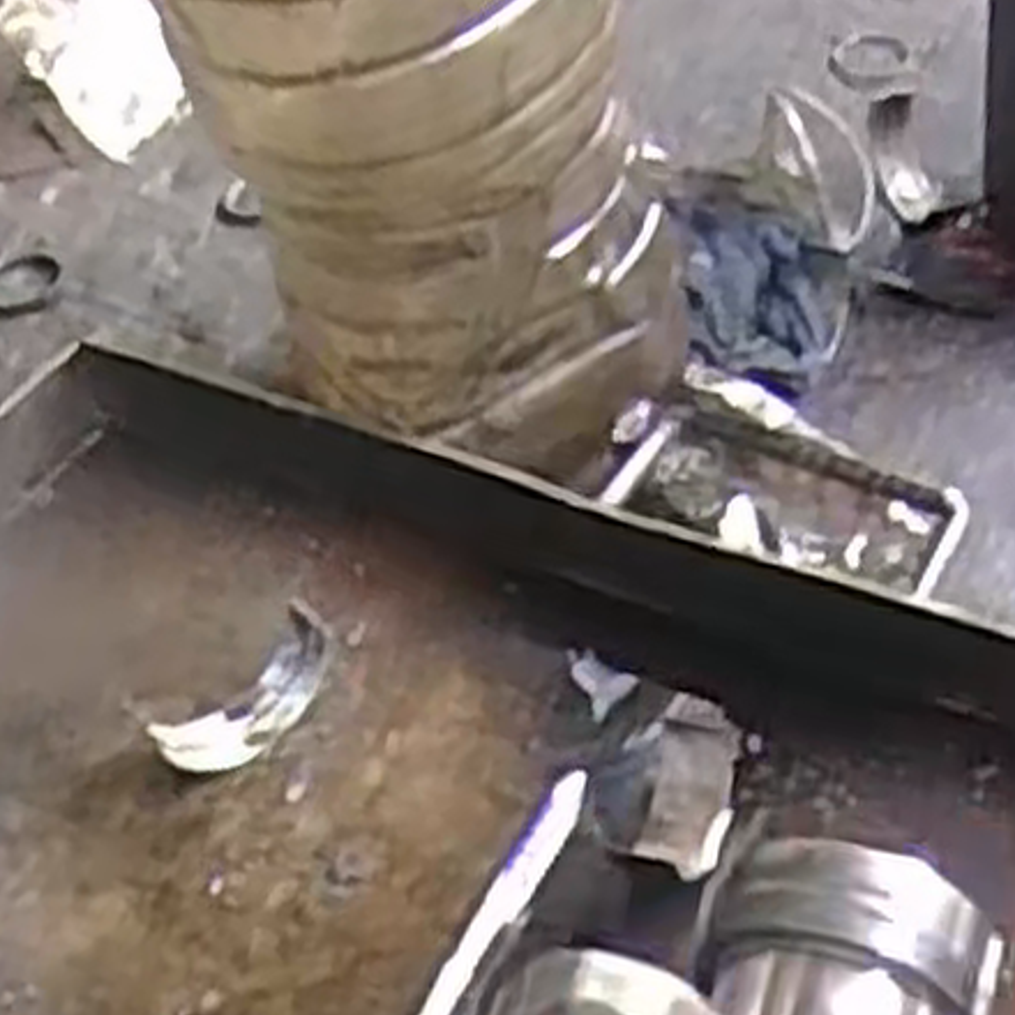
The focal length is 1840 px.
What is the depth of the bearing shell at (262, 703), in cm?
66.1
